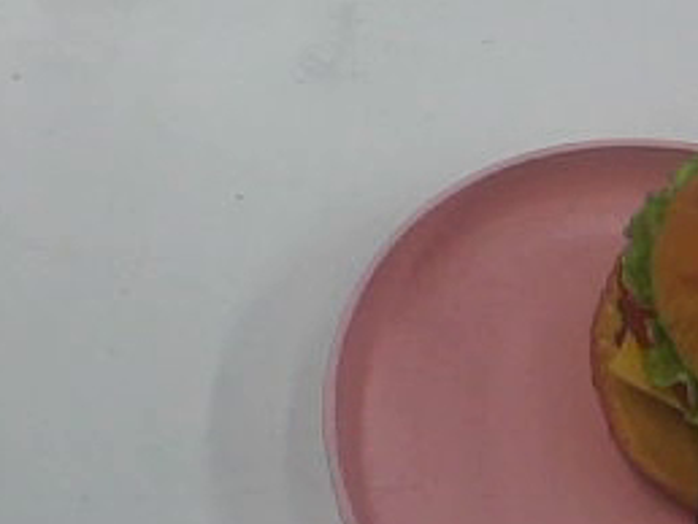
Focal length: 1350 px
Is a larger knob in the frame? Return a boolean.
False

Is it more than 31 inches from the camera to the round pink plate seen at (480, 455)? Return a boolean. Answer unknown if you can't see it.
False

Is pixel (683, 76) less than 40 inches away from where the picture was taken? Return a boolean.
True

